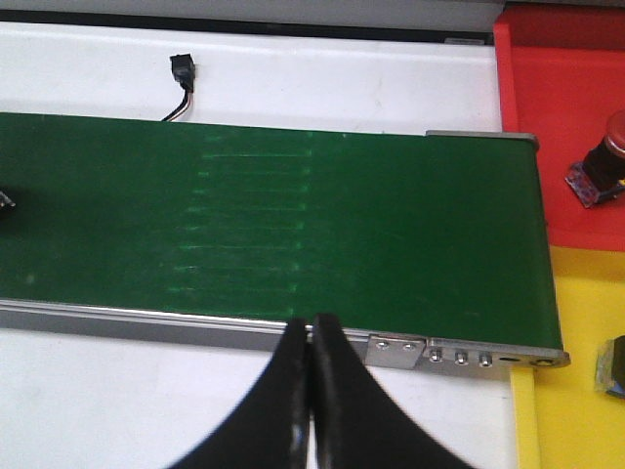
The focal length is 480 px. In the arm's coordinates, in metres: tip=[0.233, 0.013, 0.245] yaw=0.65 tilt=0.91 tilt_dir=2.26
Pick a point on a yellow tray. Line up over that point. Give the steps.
Yellow tray: at (569, 424)
Spot straight below the gripper: (342, 445)
Error right in the picture ≈ 0.148 m
Error up in the picture ≈ 0.017 m
Picture right, in the arm's axes = (cos(yaw), sin(yaw)) = (cos(0.65), sin(0.65)) = (0.796, 0.605)
Picture up, in the arm's axes = (-sin(yaw), cos(yaw)) = (-0.605, 0.796)
Move = error right × picture right + error up × picture up = 0.148 × (0.796, 0.605) + 0.017 × (-0.605, 0.796) = (0.108, 0.103) m
Goal = tip + move = (0.233, 0.013) + (0.108, 0.103) = (0.341, 0.116) m
Distance to move = √(0.108² + 0.103²) = 0.149 m
Already lined up (within 0.02 m)? 0.149 ≥ 0.02, so no
